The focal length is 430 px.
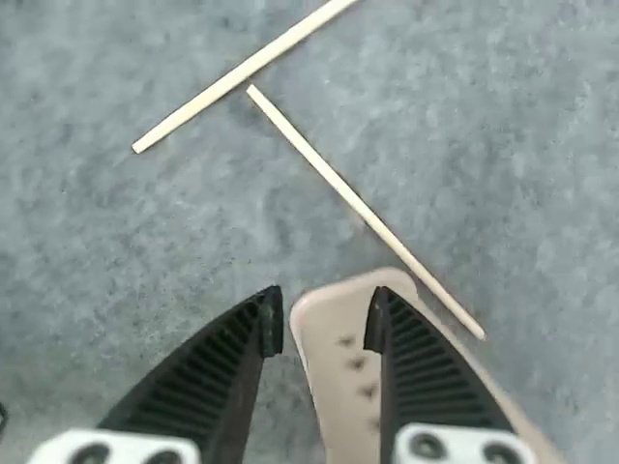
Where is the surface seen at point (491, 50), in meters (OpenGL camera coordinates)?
(0.083, 0.088, -0.212)

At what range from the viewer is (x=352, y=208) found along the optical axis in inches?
8.73

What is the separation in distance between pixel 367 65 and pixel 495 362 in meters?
0.197

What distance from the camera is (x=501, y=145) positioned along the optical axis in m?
0.228

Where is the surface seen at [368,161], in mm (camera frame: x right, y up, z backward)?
(24, 35, -216)

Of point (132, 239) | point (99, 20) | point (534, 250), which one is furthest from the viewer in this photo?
point (534, 250)

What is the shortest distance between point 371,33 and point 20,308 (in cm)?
20.6

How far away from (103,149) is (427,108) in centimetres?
15.0

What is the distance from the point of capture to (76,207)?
0.195 m

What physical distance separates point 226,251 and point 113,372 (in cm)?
8.7

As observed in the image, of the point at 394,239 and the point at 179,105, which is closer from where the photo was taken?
the point at 179,105

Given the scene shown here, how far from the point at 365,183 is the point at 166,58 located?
105 millimetres

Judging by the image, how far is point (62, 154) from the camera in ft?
0.612

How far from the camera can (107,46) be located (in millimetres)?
177

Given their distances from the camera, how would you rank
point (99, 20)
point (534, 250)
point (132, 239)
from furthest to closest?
point (534, 250) → point (132, 239) → point (99, 20)

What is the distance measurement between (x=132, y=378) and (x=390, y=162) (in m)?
0.174

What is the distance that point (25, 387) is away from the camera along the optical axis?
218mm

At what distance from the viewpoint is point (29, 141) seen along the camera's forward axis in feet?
0.599

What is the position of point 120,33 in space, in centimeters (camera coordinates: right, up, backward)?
(-8.0, 8.0, -17.7)

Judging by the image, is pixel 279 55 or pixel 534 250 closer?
pixel 279 55

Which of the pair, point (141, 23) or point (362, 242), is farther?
point (362, 242)

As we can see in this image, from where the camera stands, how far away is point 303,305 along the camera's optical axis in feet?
0.755

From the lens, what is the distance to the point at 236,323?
0.114m
